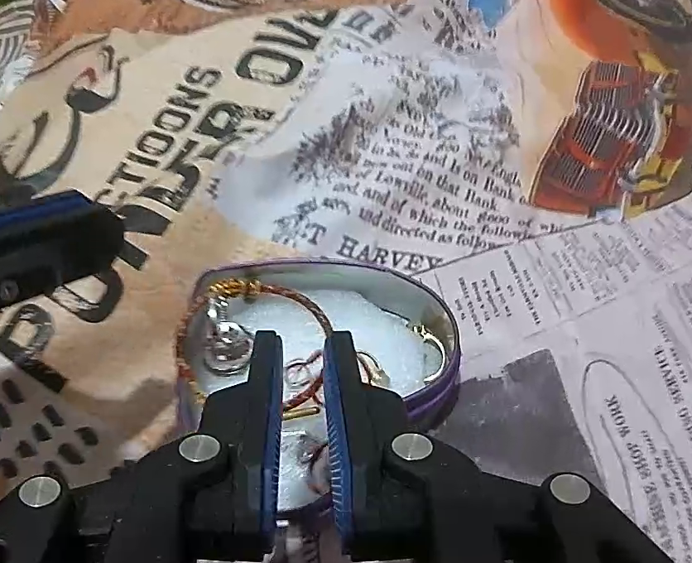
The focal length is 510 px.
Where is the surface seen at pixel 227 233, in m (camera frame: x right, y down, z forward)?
(-0.054, -0.022, 0.230)

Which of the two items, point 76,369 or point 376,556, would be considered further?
point 76,369

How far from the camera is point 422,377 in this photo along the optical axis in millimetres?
171

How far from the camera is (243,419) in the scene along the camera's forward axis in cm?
8.8

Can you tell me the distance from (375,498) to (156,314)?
0.158 m

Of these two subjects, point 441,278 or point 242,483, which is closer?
point 242,483

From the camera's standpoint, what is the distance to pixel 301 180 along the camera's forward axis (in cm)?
25.0

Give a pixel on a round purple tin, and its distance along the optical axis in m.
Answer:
[439,393], 0.166 m

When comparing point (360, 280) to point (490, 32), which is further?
point (490, 32)

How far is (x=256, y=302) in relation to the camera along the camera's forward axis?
0.195 metres

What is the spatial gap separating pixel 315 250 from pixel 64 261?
135mm

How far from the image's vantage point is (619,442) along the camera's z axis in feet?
0.549

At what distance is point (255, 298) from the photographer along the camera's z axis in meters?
0.195

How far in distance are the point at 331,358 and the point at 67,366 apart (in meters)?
0.135

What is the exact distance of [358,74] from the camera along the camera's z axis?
0.270 m

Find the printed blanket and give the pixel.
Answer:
(391, 139)

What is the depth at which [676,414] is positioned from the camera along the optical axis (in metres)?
0.170

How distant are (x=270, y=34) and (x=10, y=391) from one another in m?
0.257

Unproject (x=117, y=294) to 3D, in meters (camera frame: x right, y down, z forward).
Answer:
(-0.096, 0.007, 0.201)
